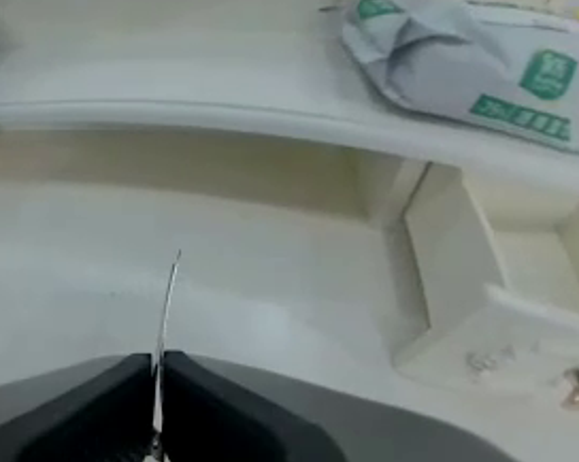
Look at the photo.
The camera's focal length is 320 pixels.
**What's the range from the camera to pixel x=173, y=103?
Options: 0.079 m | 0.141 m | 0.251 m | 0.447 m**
0.141 m

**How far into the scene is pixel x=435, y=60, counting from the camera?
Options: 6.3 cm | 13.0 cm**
13.0 cm

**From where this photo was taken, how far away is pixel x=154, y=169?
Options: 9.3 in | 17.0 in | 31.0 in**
9.3 in

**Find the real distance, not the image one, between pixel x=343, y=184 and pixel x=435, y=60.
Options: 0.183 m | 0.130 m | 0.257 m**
0.130 m

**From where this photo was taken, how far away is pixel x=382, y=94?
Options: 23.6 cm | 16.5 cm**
16.5 cm

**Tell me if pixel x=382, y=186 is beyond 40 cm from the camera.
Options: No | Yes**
No

